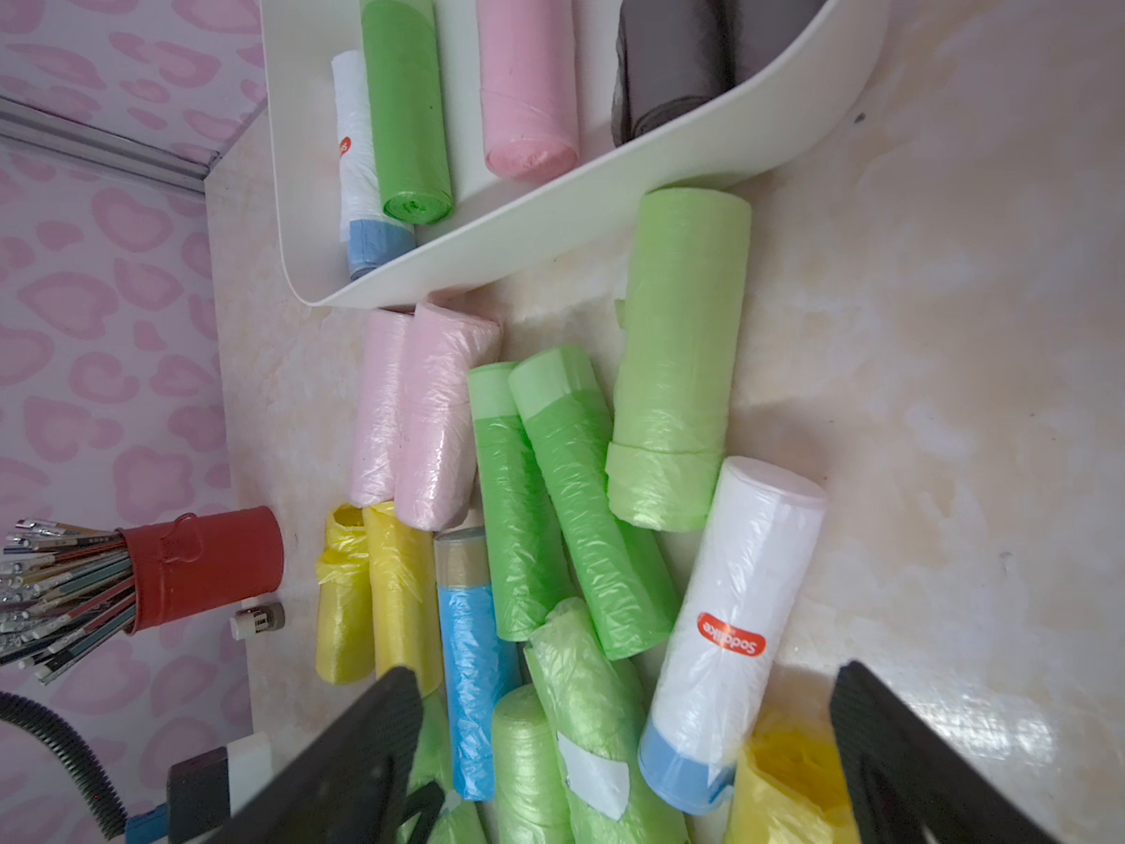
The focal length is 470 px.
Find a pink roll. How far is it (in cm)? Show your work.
Pixel: (526, 42)
Edge pixels: (481, 92), (575, 87)
Span in the image = √((575 − 481)² + (92 − 87)²) = 94 px
Real span ≈ 4.8 cm
Depth = focal length × real span ÷ span in the image = 470 × 4.8 ÷ 94 = 24.0 cm
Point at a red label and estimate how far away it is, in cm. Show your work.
Pixel: (728, 637)
Edge pixels: (697, 623), (763, 651)
Span in the image = √((763 − 697)² + (651 − 623)²) = 72 px
Real span ≈ 2.8 cm
Depth = focal length × real span ÷ span in the image = 470 × 2.8 ÷ 72 = 18.3 cm
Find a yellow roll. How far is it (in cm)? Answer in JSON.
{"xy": [400, 546], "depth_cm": 32.0}
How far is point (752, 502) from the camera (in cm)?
18.6
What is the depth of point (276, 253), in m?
0.50
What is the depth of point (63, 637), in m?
0.38
